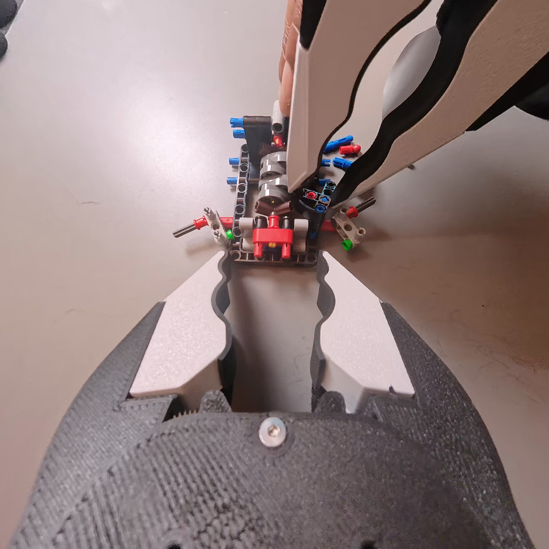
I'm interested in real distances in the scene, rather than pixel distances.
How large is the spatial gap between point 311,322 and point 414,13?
0.436 feet

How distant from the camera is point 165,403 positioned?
0.059 m

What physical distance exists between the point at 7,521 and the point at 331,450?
0.202 meters

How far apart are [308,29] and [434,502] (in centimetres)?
11.6

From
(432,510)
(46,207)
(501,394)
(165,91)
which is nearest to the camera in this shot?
(432,510)

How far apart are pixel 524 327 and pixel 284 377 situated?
0.502 ft

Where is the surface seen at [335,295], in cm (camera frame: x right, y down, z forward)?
(2.5, 0.9, 9.5)

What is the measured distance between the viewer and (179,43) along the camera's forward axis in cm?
19.6

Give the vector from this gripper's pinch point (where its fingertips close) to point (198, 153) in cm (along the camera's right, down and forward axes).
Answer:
(-5.7, -7.7, 2.1)

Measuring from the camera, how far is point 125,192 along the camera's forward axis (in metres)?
0.167

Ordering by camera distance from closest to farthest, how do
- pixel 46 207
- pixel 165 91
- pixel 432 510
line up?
pixel 432 510 < pixel 46 207 < pixel 165 91

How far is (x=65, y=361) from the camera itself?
143 mm

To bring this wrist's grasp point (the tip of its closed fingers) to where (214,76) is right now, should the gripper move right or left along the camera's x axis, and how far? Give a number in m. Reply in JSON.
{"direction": "left", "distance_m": 0.049}

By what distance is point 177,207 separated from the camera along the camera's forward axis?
16.5 centimetres

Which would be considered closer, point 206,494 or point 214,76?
point 206,494

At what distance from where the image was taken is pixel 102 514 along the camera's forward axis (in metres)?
0.039

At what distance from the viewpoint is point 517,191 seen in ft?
0.536

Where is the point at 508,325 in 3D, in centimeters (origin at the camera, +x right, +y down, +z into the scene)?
(14.7, 3.2, 14.5)

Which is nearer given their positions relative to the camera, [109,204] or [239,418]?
[239,418]

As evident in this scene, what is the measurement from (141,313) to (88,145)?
0.138 meters

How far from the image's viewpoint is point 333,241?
15.8 centimetres

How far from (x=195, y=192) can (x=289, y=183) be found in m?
0.082

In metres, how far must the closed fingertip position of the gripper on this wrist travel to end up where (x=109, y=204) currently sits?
0.125

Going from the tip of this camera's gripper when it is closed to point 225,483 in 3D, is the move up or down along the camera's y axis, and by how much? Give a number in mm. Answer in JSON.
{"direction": "down", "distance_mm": 53}

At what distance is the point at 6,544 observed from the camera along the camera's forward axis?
124 mm

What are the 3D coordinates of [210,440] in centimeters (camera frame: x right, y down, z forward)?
(-1.4, 3.5, 4.9)
